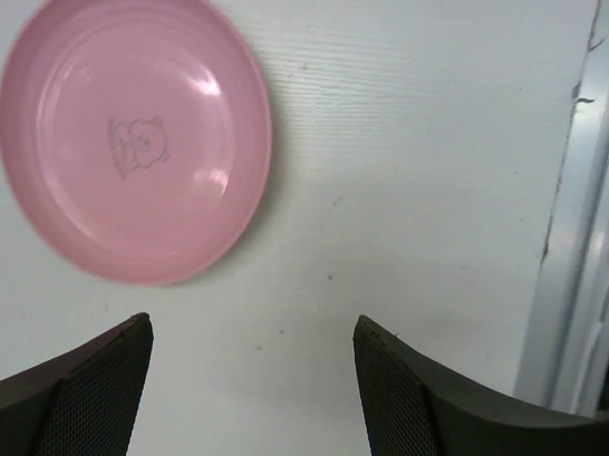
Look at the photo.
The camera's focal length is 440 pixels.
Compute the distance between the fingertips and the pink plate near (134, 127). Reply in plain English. About 0.228 metres.
